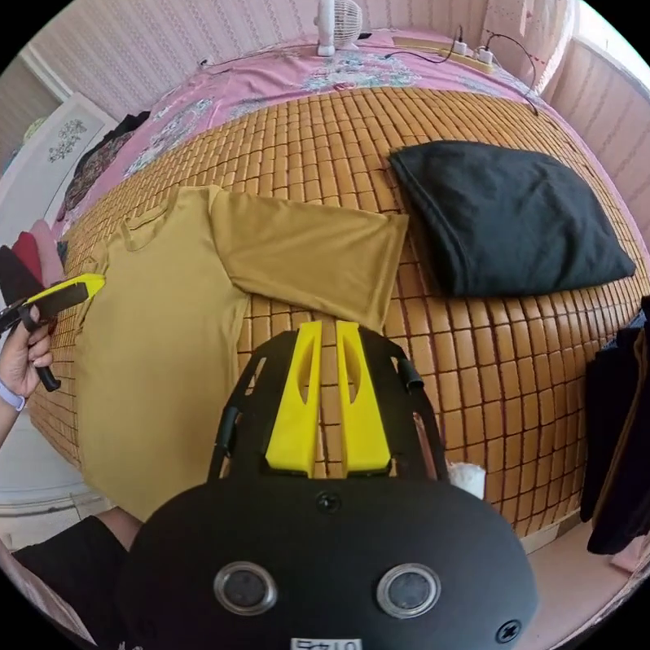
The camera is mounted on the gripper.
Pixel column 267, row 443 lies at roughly 6.3 centimeters from the camera.
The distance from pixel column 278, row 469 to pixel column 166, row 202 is 45.6 centimeters.
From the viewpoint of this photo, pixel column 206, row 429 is 21.3 centimeters away.
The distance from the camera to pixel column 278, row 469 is 5.7 centimeters.
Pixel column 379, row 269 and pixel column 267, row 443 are 19.1 centimeters apart.
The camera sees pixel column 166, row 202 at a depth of 31.7 centimeters.
